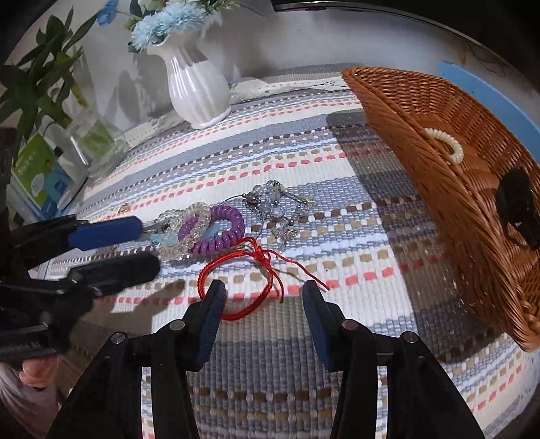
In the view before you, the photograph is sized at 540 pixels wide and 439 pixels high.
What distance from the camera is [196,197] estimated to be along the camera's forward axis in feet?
0.69

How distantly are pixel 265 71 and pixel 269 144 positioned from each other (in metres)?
0.25

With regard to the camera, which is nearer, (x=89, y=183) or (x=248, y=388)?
(x=248, y=388)

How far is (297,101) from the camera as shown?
281 millimetres

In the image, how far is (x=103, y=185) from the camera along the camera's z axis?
0.33 m

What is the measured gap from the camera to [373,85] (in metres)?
0.18

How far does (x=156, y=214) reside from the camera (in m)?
0.21

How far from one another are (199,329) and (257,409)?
0.07 metres

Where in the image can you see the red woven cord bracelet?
(241, 282)

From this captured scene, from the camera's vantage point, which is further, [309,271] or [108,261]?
[309,271]

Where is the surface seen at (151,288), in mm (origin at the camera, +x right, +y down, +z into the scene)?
(-102, 51, 161)

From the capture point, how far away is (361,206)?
0.497 feet

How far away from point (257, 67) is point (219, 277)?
0.41m

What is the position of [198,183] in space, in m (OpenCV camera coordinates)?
(-0.076, -0.054, 0.223)

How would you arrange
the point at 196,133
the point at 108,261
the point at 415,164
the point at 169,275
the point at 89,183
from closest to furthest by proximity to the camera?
the point at 108,261 < the point at 415,164 < the point at 169,275 < the point at 196,133 < the point at 89,183

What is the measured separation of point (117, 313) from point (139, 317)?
3.5 centimetres

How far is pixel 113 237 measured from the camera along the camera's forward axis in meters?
0.12

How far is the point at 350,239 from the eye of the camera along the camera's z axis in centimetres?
14.1
